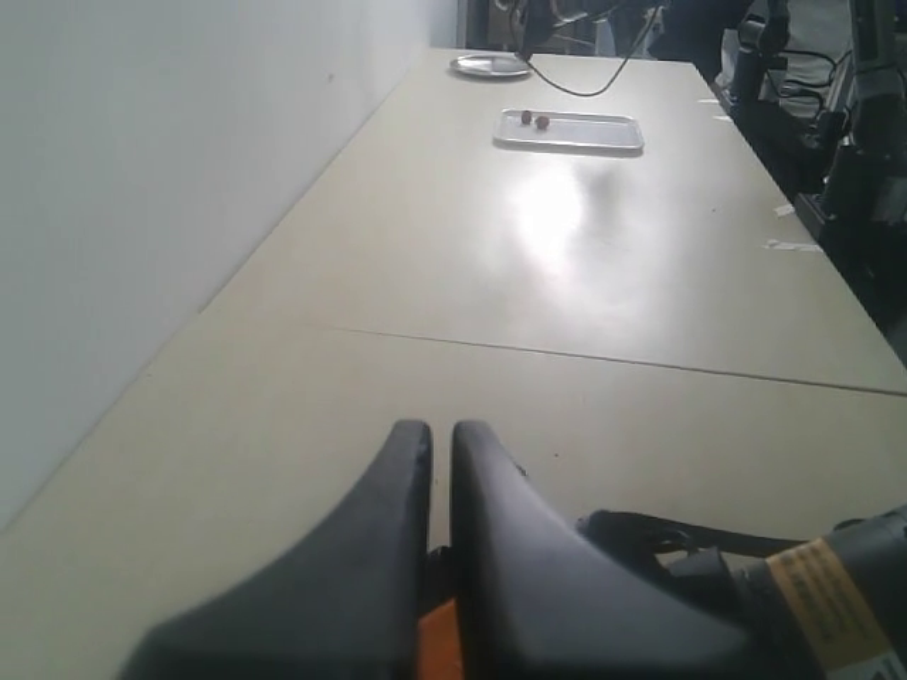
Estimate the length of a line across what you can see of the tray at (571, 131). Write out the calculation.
Physical size ~ 24.4 cm
Edges: (496, 126), (642, 136)
Size in pixels = sqrt((642 - 496)**2 + (136 - 126)**2) = 146 px
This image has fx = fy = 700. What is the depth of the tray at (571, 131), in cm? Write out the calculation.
Distance = focal length * physical size / size in pixels = 700 * 24.4 / 146 = 117.0 cm
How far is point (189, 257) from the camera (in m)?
0.652
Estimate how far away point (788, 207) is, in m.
0.943
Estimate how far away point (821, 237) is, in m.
0.912
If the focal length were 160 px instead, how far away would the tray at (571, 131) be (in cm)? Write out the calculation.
Distance = focal length * physical size / size in pixels = 160 * 24.4 / 146 = 26.7 cm
